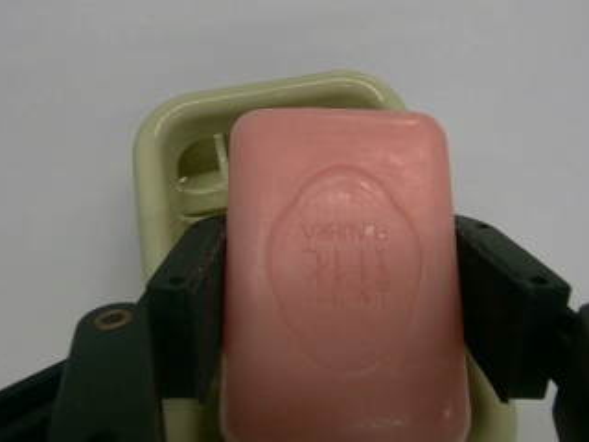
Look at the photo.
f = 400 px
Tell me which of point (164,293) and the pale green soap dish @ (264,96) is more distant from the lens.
pale green soap dish @ (264,96)
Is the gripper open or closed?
Closed around the pink bar
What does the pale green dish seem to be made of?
Plastic
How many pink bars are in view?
There is one pink bar.
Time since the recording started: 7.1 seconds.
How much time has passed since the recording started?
7.1 seconds
